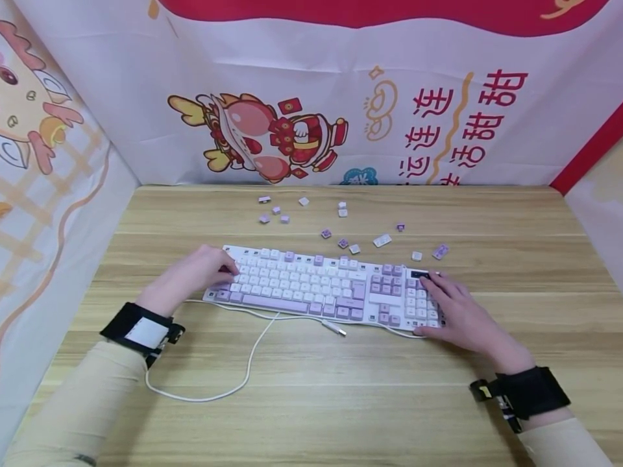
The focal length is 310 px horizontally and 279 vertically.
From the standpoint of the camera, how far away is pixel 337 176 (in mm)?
740

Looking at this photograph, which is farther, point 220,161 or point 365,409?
point 220,161

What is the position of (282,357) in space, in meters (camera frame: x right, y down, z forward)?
(-0.047, 0.227, 0.517)

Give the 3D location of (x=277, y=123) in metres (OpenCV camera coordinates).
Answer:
(-0.063, -0.229, 0.585)

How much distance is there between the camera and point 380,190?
2.443ft

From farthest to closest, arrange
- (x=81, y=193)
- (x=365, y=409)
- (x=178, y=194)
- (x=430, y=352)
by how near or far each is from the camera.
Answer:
1. (x=178, y=194)
2. (x=81, y=193)
3. (x=430, y=352)
4. (x=365, y=409)

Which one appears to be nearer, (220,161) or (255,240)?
(255,240)

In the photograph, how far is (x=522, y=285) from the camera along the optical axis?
58.0 cm

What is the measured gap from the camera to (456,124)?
0.601 m

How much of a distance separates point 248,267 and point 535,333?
1.721ft

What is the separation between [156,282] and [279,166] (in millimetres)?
375

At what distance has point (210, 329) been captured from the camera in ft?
1.785

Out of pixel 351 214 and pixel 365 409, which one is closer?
pixel 365 409

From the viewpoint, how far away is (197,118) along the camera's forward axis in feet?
2.093

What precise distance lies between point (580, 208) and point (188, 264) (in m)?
0.798

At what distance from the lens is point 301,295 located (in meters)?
0.557

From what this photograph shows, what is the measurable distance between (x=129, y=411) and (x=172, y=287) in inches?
9.17

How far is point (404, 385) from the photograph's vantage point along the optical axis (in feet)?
1.591

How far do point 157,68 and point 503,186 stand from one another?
0.788 m

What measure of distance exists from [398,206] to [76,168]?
62.7cm

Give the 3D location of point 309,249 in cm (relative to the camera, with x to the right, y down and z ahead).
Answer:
(-0.4, 3.7, 63.4)

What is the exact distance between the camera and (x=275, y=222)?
0.679 metres

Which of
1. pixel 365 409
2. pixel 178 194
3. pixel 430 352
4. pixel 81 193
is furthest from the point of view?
pixel 178 194
